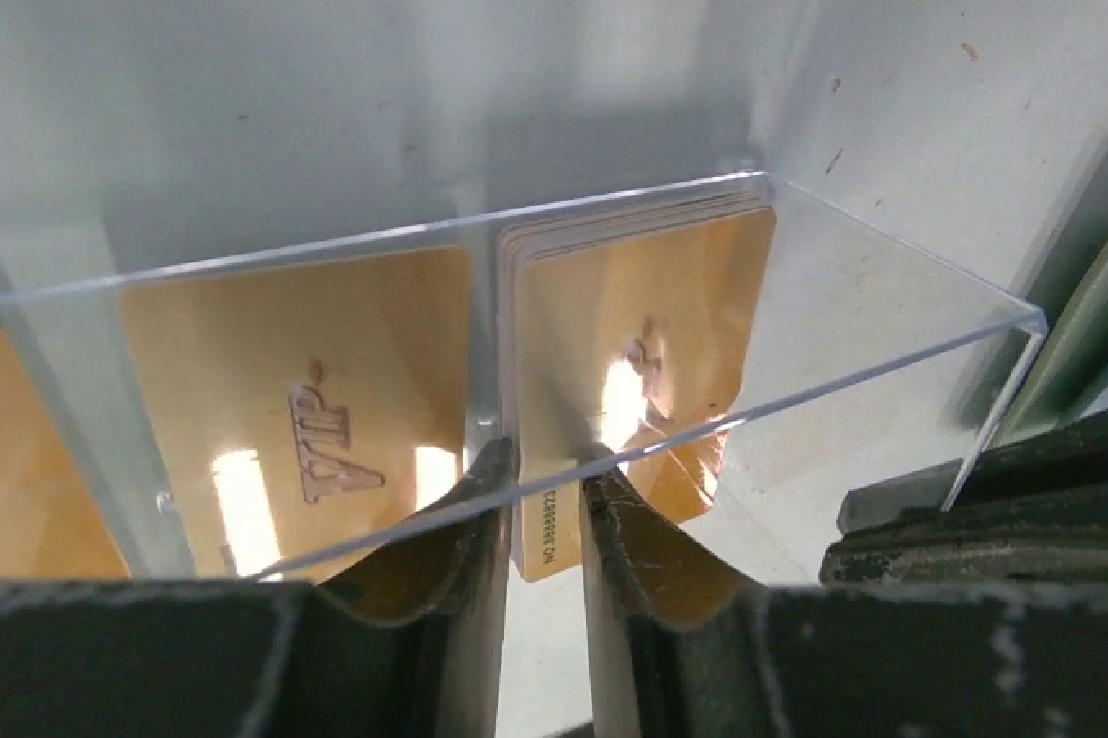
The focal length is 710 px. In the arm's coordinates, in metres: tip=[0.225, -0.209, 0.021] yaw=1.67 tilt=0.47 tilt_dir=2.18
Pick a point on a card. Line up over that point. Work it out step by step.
Card: pixel (300, 360)
Going straight down, the gripper lands at: (545, 460)
Gap right in the image ≈ -0.042 m
Gap up in the image ≈ 0.031 m
Image right, in the arm's axes = (cos(yaw), sin(yaw)) = (cos(1.67), sin(1.67)) = (-0.099, 0.995)
Image up, in the arm's axes = (-sin(yaw), cos(yaw)) = (-0.995, -0.099)
Move = gap right × image right + gap up × image up = -0.042 × (-0.099, 0.995) + 0.031 × (-0.995, -0.099) = (-0.027, -0.045) m
Target = tip + move = (0.225, -0.209) + (-0.027, -0.045) = (0.198, -0.254) m
Distance to move = √((-0.027)² + (-0.045)²) = 0.052 m
Lined up before the move (within 0.02 m)? 0.052 ≥ 0.02, so no
